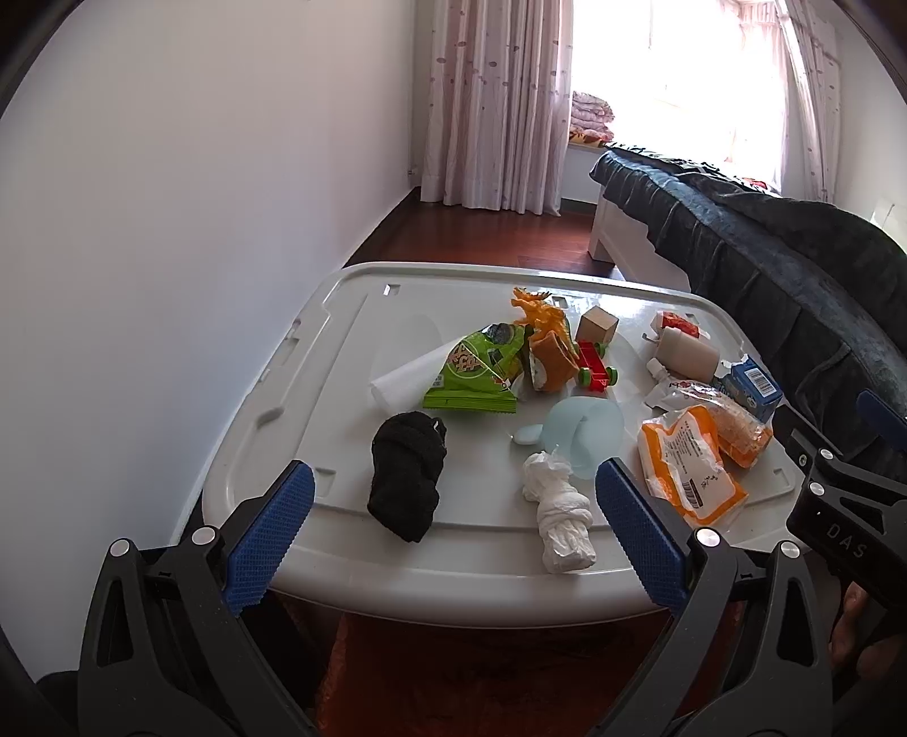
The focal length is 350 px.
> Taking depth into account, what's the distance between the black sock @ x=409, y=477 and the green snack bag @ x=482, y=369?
11.7 cm.
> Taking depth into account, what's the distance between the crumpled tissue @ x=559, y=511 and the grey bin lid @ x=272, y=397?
26.3 cm.
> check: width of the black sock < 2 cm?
No.
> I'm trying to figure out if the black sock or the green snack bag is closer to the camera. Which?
The black sock.
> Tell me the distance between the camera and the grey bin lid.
29.5 cm.
